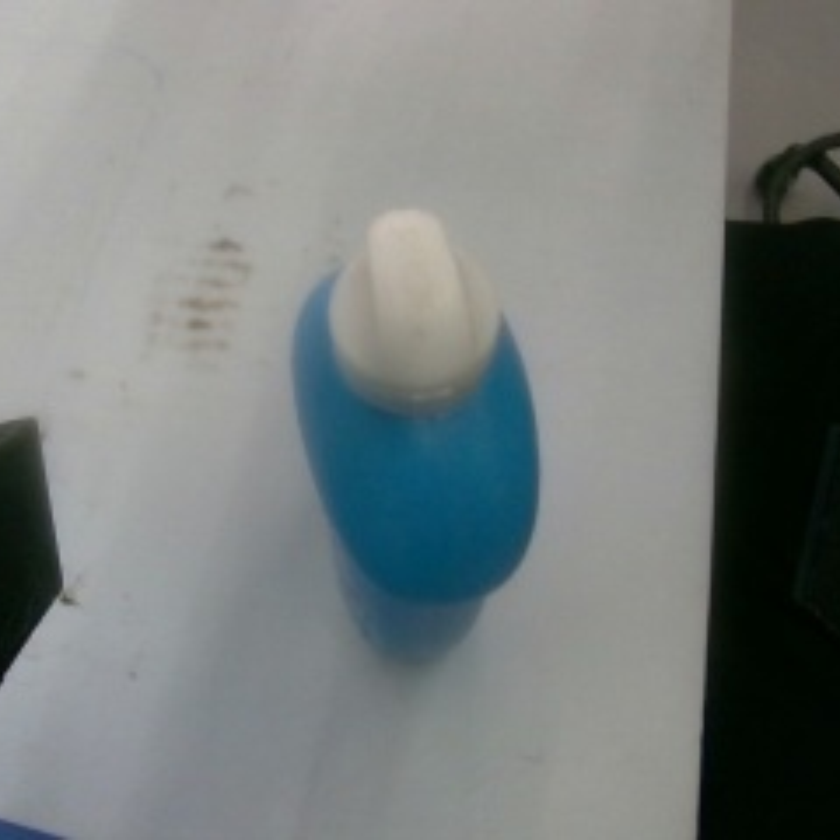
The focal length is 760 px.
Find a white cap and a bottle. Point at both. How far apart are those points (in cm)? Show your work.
White cap: pixel (414, 309), depth ≈ 13.7 cm
Bottle: pixel (407, 372), depth ≈ 14.1 cm
Offset in the image plane ≈ 1.1 cm
Depth offset = 14.1 - 13.7 = 0.4 cm
Distance = √(offset in the image plane² + depth offset²) = √(1.1² + 0.4²) = 1.2 cm
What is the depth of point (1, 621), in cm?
8.3
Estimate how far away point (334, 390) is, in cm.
15.7
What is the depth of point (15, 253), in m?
0.38
